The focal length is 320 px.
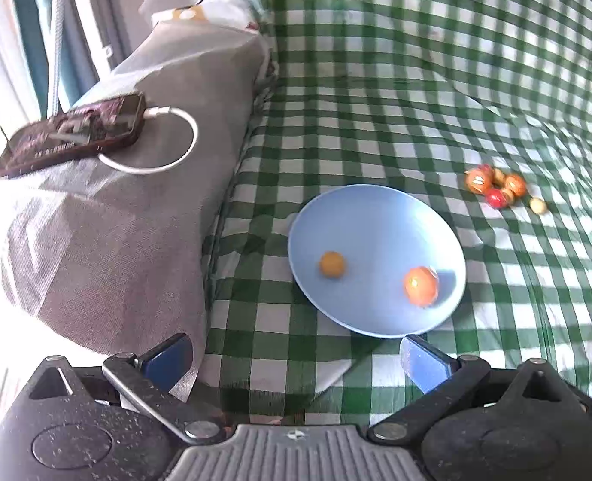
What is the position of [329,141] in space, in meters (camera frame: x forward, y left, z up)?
(0.476, -0.051, 0.154)

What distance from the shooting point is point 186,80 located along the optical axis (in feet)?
1.006

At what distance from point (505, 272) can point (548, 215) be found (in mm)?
182

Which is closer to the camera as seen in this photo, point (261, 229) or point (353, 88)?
point (261, 229)

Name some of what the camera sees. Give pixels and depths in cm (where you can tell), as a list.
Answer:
- larger orange fruit [420,285]: 29.6 cm
- light blue plate [375,213]: 37.8 cm
- grey cushion [135,196]: 22.1 cm
- white cable [195,135]
- phone [71,134]: 21.7 cm
- small yellow-brown fruit [331,264]: 32.2 cm

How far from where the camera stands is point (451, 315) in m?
0.306

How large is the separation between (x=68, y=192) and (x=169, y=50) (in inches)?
10.06

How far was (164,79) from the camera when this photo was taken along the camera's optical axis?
0.952 feet

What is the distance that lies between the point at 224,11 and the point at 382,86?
13.41 inches

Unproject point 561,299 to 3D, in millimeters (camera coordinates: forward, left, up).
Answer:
(310, -354, -72)

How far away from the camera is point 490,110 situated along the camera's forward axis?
21.07 inches

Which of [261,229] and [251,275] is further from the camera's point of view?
[261,229]

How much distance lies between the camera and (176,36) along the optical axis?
366mm

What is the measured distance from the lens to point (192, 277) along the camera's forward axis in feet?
0.818

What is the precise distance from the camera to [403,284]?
0.310 m

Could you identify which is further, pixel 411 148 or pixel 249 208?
pixel 411 148

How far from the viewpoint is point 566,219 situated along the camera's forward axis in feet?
1.308

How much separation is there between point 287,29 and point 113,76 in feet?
1.232
